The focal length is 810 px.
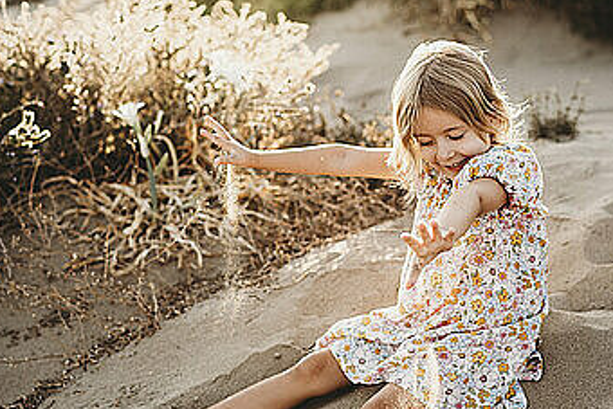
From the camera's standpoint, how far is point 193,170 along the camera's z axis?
4298 mm

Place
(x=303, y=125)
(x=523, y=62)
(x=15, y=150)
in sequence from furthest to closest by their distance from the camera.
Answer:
(x=523, y=62) > (x=303, y=125) > (x=15, y=150)

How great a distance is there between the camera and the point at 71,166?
14.0ft

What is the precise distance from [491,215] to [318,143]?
210 centimetres

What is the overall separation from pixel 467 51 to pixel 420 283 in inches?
30.5

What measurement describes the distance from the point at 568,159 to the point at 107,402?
2694 mm

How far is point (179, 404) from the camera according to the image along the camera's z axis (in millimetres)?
2879

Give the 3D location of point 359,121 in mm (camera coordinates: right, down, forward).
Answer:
(339, -526, 5177)

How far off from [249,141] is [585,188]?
1.72 m

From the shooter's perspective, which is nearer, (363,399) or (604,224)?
(363,399)

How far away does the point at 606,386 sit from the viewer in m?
2.44

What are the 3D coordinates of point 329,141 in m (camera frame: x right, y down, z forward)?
(0.13, -0.36, 4.62)

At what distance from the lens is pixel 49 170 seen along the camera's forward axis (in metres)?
4.22

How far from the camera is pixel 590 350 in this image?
2.60 meters

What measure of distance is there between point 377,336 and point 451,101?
762 mm

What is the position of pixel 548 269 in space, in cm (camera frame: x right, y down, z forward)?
(99, 26, 327)

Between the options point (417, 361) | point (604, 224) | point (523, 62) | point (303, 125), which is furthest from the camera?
point (523, 62)

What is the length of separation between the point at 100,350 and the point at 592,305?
196cm

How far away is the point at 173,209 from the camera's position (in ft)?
13.0

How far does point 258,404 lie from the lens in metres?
2.64

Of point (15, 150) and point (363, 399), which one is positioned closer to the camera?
point (363, 399)

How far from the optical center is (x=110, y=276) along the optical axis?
3.75m
